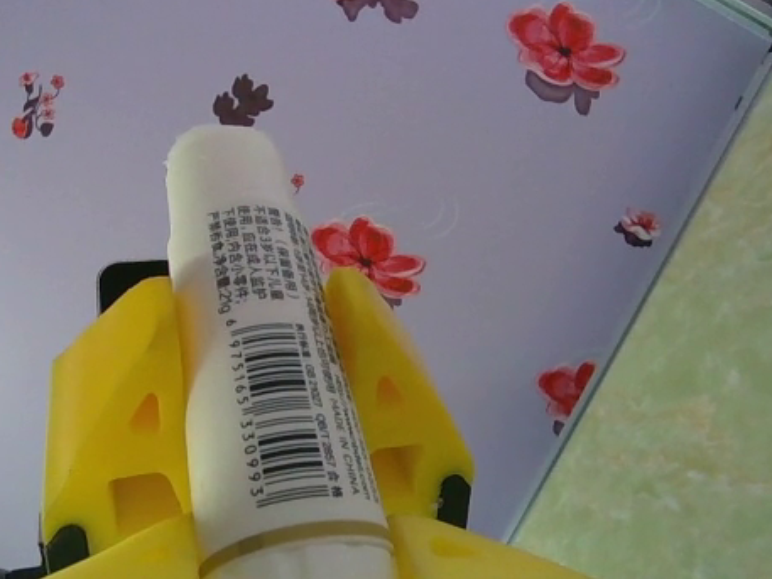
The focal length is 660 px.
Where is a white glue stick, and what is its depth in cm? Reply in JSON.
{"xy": [298, 574], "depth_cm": 6.9}
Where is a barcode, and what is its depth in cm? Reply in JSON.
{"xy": [279, 409], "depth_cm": 8.0}
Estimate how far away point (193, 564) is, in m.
0.078
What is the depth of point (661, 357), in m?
0.516
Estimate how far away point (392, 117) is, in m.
0.634
